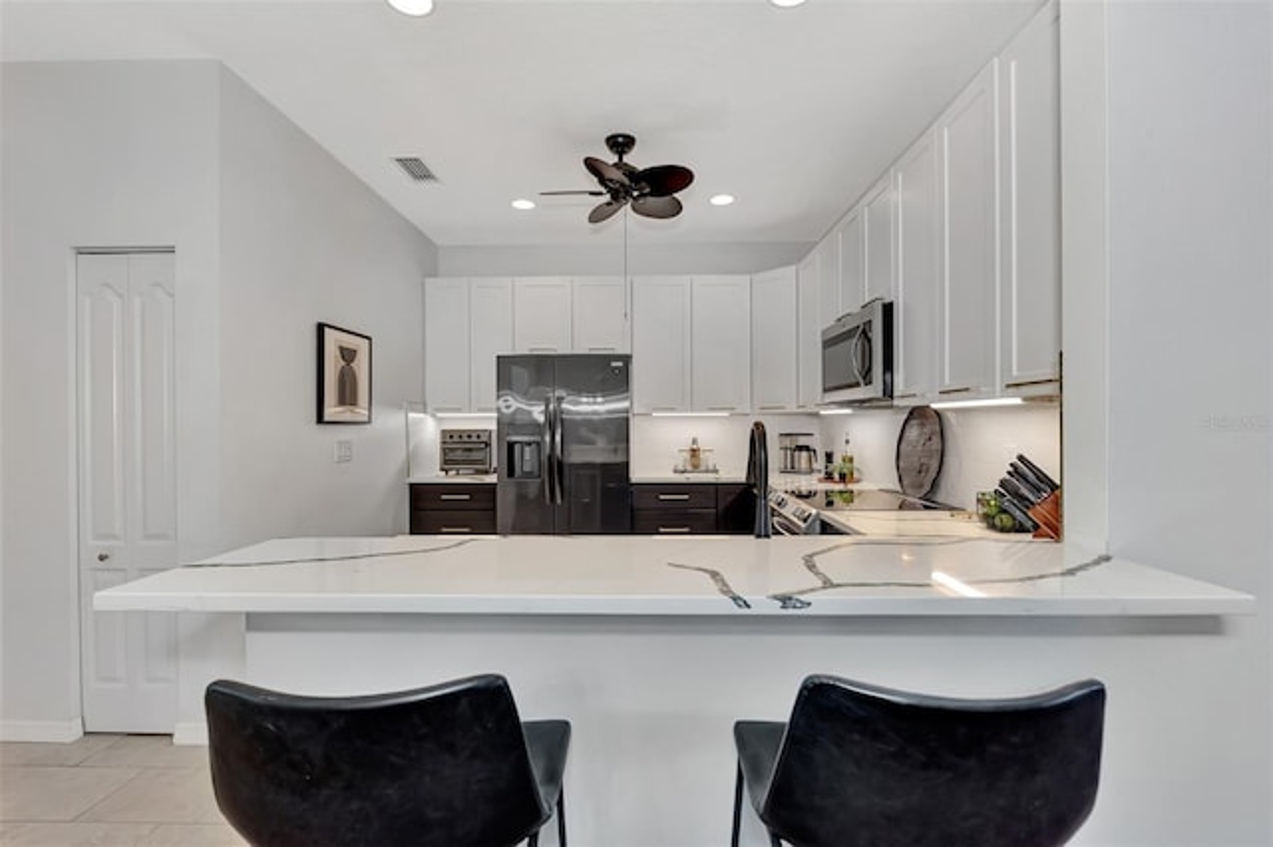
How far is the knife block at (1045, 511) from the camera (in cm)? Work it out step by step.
Edges: (1056, 488), (1057, 541)
Actual size across the view ≈ 15.5 cm
Apparent size = √((1057 - 1056)² + (541 - 488)²) = 53 px
Focal length ≈ 590 px
Depth = focal length · actual size / apparent size = 590 · 15.5 / 53 = 172.5 cm
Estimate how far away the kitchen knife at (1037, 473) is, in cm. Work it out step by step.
Edges: (1016, 454), (1057, 490)
Actual size across the view ≈ 17.5 cm
Apparent size = √((1057 - 1016)² + (490 - 454)²) = 55 px
Depth = focal length · actual size / apparent size = 590 · 17.5 / 55 = 187.7 cm
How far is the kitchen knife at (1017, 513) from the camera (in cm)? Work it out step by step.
Edges: (996, 488), (1035, 530)
Actual size across the view ≈ 18.9 cm
Apparent size = √((1035 - 996)² + (530 - 488)²) = 57 px
Depth = focal length · actual size / apparent size = 590 · 18.9 / 57 = 195.6 cm
